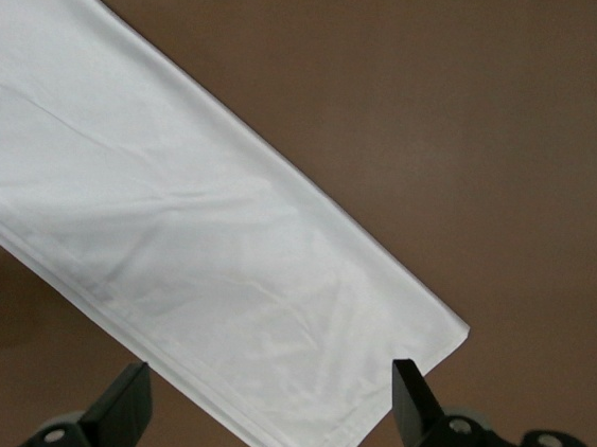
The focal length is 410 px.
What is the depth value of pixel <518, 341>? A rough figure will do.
About 21 inches.

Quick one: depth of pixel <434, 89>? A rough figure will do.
I'd estimate 19 inches.

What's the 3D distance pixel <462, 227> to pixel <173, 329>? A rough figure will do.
Close to 15 inches.

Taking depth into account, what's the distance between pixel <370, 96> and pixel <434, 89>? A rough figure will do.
About 3 inches, straight-line.

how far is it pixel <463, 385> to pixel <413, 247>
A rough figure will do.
I'd say 8 inches.

